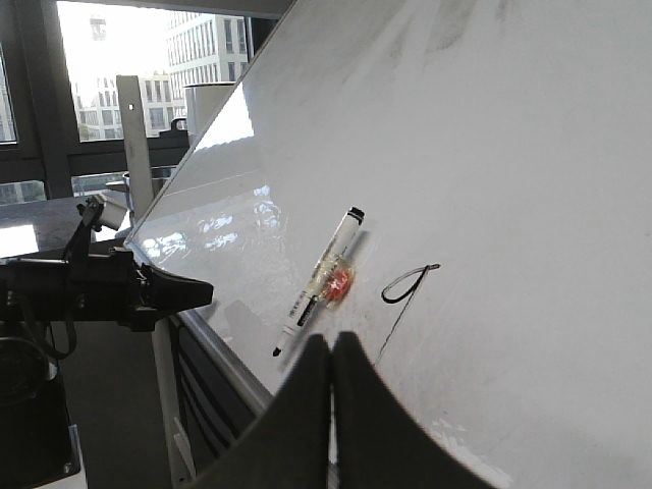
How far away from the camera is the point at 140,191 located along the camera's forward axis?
0.898 meters

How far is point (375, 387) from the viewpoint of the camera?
8.6 centimetres

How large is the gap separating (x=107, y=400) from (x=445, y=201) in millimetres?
945

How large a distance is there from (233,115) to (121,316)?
0.476 m

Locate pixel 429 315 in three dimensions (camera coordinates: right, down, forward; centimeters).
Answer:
(6.6, 5.4, 33.2)

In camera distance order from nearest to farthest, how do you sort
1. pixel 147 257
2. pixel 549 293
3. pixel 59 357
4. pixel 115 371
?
pixel 549 293 → pixel 59 357 → pixel 147 257 → pixel 115 371

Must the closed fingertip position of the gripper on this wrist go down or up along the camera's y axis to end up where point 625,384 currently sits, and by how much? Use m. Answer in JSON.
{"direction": "down", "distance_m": 0.037}

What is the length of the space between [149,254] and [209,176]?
15.9 centimetres

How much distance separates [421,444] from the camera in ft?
0.227

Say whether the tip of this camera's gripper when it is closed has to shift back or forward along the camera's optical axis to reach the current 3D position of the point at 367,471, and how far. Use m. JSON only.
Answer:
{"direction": "back", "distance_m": 0.055}

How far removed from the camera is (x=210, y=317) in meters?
0.552

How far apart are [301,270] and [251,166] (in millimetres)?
260

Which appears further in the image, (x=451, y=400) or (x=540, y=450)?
(x=451, y=400)

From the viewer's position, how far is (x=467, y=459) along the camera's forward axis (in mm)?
265

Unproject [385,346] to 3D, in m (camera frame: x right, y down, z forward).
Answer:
(0.039, 0.078, 0.346)

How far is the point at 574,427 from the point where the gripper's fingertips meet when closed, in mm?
175

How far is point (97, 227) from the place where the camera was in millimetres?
451

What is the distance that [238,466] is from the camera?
2.56 inches

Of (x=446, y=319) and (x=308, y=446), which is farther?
(x=446, y=319)

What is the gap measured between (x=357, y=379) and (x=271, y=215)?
1.600 feet

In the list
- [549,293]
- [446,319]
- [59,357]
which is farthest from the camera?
[59,357]

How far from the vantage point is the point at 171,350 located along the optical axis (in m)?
0.993

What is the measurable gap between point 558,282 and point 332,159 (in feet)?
0.986

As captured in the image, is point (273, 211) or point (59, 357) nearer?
point (59, 357)

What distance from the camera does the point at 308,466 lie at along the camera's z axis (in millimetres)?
64

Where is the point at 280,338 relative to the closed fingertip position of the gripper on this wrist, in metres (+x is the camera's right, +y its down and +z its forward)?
(-0.041, 0.053, 0.289)

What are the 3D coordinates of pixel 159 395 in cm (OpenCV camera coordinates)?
(-37.1, 35.2, 109.3)
